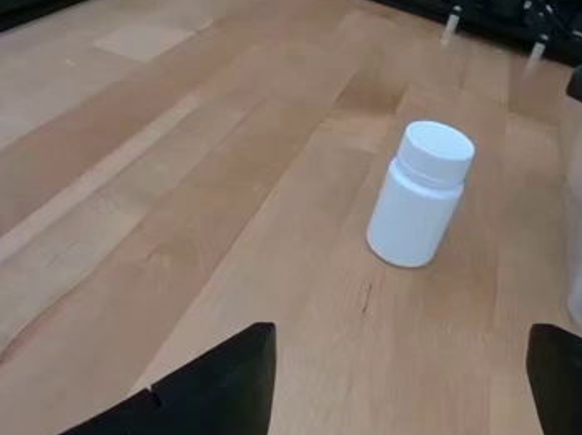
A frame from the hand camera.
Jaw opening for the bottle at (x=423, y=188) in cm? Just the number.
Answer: 3.8
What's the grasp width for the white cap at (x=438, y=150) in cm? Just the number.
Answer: 3.5
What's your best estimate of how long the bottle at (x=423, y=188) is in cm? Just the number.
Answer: 7.8
